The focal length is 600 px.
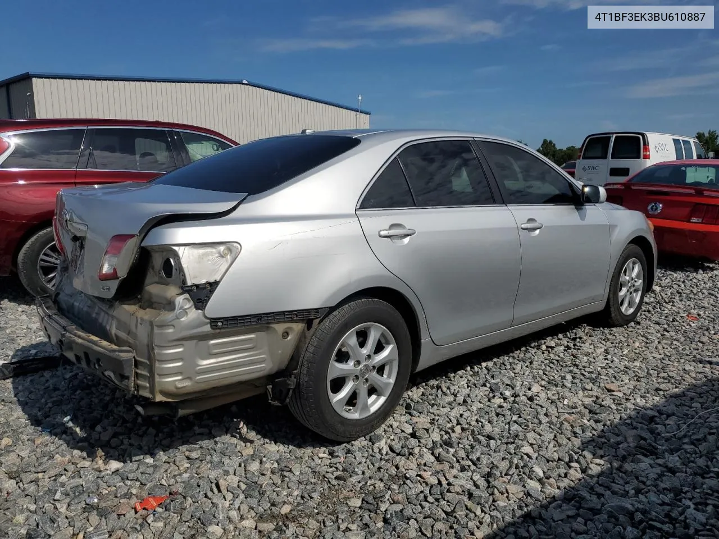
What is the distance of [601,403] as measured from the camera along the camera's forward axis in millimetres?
3717

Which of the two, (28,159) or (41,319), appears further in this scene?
(28,159)

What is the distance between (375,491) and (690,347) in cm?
336

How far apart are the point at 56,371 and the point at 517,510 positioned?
309 cm

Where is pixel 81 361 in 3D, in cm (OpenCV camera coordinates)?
(-131, 44, 281)

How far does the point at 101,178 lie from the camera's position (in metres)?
6.08

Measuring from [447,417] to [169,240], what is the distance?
1.92m

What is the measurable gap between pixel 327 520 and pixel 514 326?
1996 millimetres

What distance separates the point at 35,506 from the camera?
2.61 meters

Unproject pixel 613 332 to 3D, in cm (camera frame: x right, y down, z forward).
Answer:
(218, 54, 514)

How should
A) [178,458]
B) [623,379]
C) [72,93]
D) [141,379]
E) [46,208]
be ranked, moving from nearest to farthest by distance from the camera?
[141,379], [178,458], [623,379], [46,208], [72,93]

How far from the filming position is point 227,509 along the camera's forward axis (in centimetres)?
262

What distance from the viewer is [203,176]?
3.40 metres

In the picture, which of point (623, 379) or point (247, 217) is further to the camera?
point (623, 379)

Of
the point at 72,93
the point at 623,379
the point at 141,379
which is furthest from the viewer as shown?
the point at 72,93

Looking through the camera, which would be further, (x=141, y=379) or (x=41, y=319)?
(x=41, y=319)

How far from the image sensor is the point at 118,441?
3.15 m

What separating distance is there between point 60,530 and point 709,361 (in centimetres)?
437

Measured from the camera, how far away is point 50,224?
5609mm

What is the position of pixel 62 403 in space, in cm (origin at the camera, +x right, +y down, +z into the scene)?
(-179, 81, 359)

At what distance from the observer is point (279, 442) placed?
10.4 ft

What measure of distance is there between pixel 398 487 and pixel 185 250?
1.46 meters

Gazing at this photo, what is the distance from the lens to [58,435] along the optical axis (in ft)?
10.6
